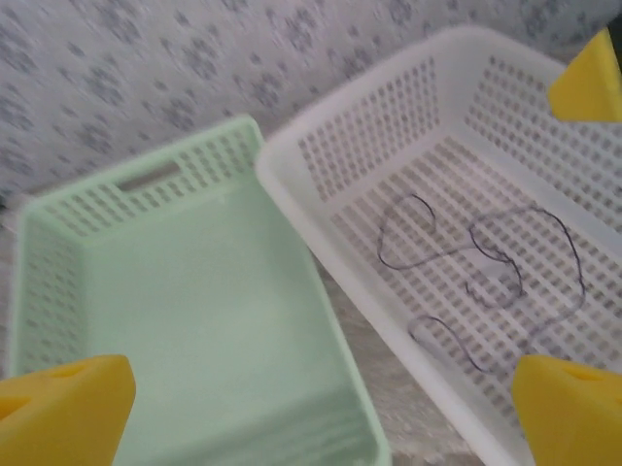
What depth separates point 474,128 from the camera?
0.41 m

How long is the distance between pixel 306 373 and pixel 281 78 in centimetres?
34.3

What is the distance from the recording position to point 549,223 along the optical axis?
1.178 feet

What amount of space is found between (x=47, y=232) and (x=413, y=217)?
37.9 centimetres

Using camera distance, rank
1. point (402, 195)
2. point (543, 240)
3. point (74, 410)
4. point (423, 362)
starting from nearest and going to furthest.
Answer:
point (74, 410) < point (423, 362) < point (543, 240) < point (402, 195)

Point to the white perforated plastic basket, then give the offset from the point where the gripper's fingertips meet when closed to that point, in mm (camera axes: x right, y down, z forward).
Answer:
(292,170), offset (-23, -93, 258)

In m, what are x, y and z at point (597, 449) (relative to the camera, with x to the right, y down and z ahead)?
(0.050, 0.038, 0.067)

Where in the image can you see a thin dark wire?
(420, 199)

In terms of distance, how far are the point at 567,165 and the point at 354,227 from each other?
0.20m

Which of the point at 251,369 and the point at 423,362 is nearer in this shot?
the point at 423,362

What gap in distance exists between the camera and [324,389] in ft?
1.06

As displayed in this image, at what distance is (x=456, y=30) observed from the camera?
1.189 ft

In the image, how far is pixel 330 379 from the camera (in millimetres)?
327

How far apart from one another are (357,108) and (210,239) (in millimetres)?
206

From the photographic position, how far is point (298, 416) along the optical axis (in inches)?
12.51

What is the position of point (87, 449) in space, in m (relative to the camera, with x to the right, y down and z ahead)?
(-0.047, 0.045, 0.078)

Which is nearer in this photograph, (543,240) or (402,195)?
(543,240)

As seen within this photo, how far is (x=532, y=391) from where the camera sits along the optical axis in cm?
8.6

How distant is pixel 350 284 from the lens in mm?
257
